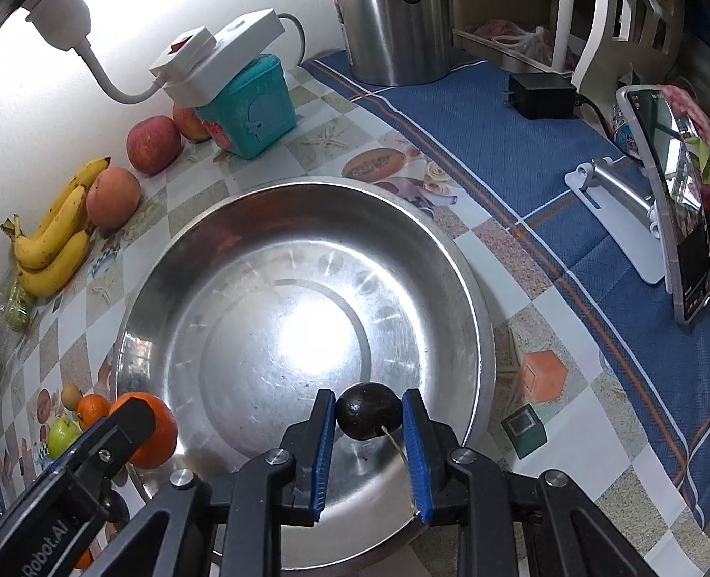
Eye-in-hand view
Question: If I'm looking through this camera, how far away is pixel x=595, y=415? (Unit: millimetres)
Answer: 127

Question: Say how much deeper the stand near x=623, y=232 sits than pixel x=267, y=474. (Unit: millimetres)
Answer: 106

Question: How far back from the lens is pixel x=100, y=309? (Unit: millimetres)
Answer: 235

